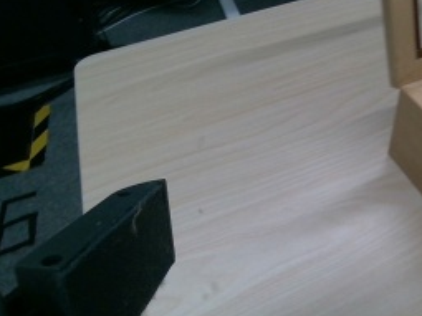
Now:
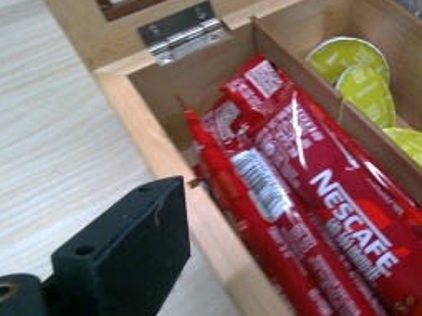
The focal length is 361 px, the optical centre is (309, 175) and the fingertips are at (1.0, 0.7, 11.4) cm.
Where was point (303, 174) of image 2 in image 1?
out of view
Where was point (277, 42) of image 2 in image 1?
out of view
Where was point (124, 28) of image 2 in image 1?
out of view
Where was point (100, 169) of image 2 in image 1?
[356, 152]
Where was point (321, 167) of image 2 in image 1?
out of view
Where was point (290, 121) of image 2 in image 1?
out of view
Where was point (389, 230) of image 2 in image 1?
out of view
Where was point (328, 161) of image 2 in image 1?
out of view
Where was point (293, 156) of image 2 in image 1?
out of view
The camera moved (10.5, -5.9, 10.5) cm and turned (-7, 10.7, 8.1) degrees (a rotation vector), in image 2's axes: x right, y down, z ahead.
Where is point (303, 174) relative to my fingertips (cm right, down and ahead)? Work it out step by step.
Same point in image 1: out of view, so can't triangulate
Depth ≈ 12.6 cm
Right of the camera = (x − centre x) × depth ÷ focal length = (303 − 309) × 12.6 ÷ 361 = -0.2 cm
Down from the camera = (y − centre y) × depth ÷ focal length = (174 − 175) × 12.6 ÷ 361 = 0.0 cm
From the fingertips = (right, down, depth) − fingertips = (-0.2, 0.0, 12.6) − (1.0, 0.7, 11.4) = (-1.2, -0.7, 1.2) cm
If I closed now, would that point be between the fingertips? maybe
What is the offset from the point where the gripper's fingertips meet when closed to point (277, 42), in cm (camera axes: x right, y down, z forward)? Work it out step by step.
Same point in image 1: out of view, so can't triangulate
Depth ≈ 17.5 cm
Right of the camera = (x − centre x) × depth ÷ focal length = (277 − 309) × 17.5 ÷ 361 = -1.6 cm
Down from the camera = (y − centre y) × depth ÷ focal length = (42 − 175) × 17.5 ÷ 361 = -6.4 cm
From the fingertips = (right, down, depth) − fingertips = (-1.6, -6.4, 17.5) − (1.0, 0.7, 11.4) = (-2.6, -7.1, 6.1) cm
If I closed now, would that point be between the fingertips? no
